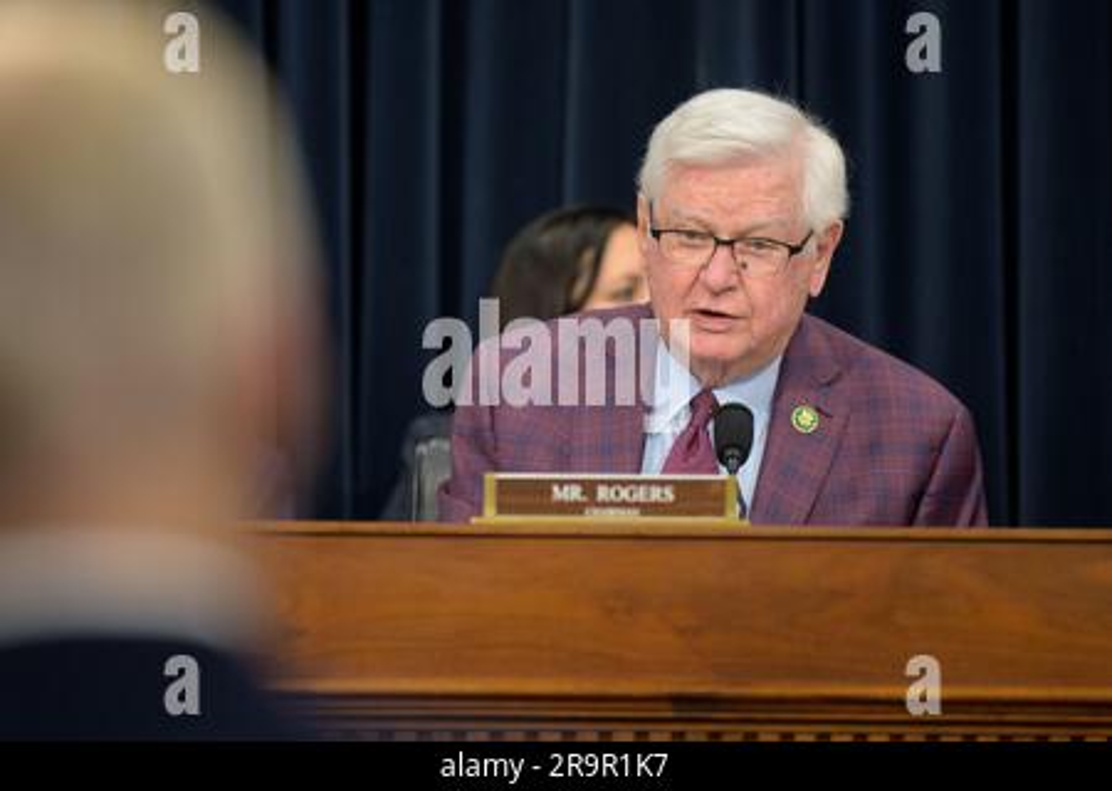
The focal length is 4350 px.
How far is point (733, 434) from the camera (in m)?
4.594
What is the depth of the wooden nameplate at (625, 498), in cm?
409.0
